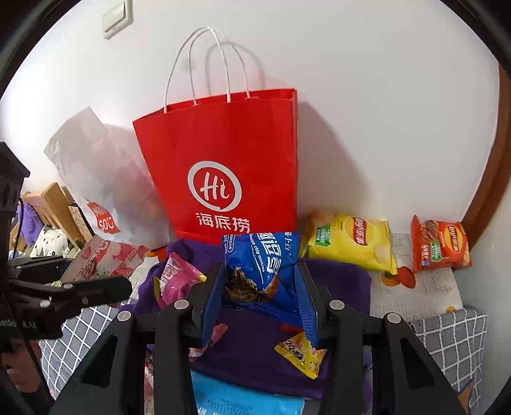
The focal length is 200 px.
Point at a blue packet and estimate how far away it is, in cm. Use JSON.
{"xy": [259, 261], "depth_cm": 11.3}
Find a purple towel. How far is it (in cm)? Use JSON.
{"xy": [243, 358], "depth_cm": 21.8}
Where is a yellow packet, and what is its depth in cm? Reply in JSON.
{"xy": [297, 349], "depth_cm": 19.8}
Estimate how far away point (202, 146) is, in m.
0.227
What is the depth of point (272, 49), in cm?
20.8
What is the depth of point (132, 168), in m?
0.310
